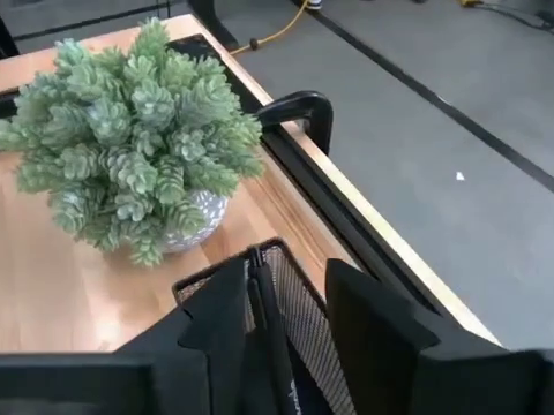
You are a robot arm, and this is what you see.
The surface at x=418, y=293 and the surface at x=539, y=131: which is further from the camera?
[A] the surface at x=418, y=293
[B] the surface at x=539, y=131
B
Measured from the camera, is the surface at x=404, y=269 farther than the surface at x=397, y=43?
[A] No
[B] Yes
A
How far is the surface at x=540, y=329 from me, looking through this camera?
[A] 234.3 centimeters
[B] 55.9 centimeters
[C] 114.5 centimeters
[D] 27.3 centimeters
C
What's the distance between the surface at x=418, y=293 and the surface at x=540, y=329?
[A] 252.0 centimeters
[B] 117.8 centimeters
B
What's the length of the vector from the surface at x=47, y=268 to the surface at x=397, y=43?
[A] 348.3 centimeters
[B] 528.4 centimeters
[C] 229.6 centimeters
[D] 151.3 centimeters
C
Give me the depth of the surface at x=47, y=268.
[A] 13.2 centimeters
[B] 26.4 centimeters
B
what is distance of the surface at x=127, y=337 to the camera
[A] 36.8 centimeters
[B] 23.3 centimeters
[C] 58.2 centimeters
B
